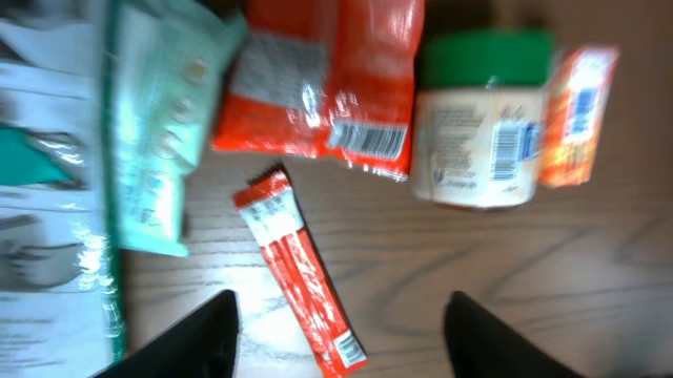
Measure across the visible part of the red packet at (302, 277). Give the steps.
Actual size ≈ 2.8 cm
Opposite edges: (280, 288), (322, 268)
Size in pixels = √((322 - 280)² + (288 - 268)²) = 47 px
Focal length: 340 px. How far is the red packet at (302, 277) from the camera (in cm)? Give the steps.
Depth = focal length · actual size / size in pixels = 340 · 2.8 / 47 = 20.3 cm
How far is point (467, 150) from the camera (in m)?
0.16
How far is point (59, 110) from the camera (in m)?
0.13
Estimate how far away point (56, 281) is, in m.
0.15
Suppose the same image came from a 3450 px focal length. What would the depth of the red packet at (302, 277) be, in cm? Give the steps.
Depth = focal length · actual size / size in pixels = 3450 · 2.8 / 47 = 205.5 cm
